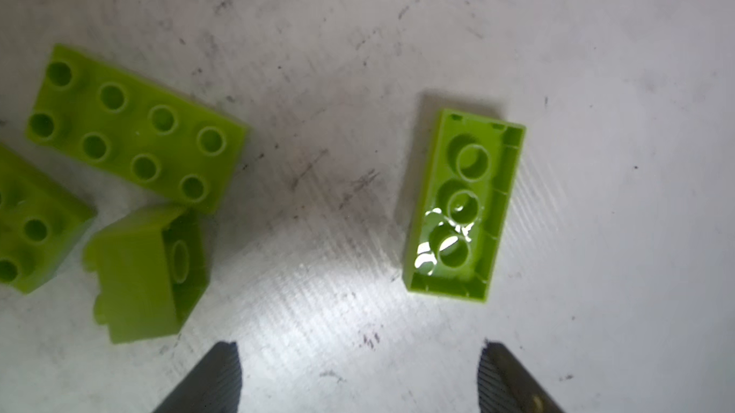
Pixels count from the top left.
(1) How big is the gap between the gripper tips and the upside-down green brick?
Solution: 6.3 centimeters
